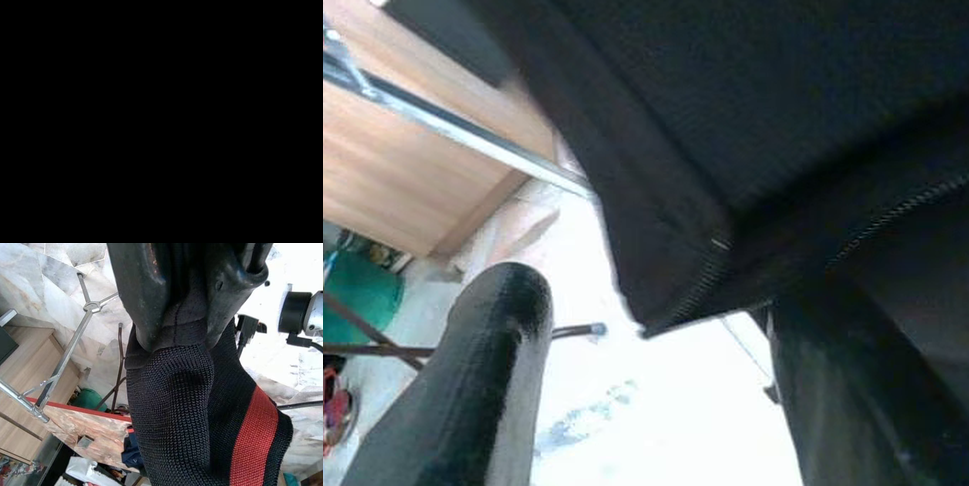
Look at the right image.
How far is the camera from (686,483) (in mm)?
872

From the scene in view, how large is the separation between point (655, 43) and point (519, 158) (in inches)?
26.73

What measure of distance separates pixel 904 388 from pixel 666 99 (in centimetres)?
4.2

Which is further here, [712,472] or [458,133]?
[712,472]

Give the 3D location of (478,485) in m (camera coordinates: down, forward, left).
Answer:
(0.024, 0.054, 0.017)

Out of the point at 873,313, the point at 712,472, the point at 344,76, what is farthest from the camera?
the point at 712,472

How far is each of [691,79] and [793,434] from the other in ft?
0.175

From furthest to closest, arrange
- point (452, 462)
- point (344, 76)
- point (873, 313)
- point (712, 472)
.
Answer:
1. point (712, 472)
2. point (344, 76)
3. point (873, 313)
4. point (452, 462)

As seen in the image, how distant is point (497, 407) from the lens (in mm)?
62

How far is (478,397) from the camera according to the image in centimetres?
6.1

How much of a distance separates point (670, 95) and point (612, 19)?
11mm

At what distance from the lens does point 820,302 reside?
79mm

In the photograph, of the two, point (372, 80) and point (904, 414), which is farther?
point (372, 80)

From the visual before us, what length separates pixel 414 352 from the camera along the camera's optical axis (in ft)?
3.562

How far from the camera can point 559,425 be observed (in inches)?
43.37

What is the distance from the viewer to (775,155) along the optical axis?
0.063 metres

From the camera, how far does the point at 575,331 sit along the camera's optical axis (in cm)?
109.2

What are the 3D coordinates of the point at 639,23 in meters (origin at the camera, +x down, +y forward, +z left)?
(-0.024, 0.065, 0.001)

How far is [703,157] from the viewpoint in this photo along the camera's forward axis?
0.065 m

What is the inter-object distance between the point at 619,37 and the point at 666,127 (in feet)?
0.038

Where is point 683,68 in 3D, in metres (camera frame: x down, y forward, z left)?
(-0.019, 0.065, -0.004)

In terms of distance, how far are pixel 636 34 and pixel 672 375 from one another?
94.2 cm

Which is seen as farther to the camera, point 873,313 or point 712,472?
point 712,472
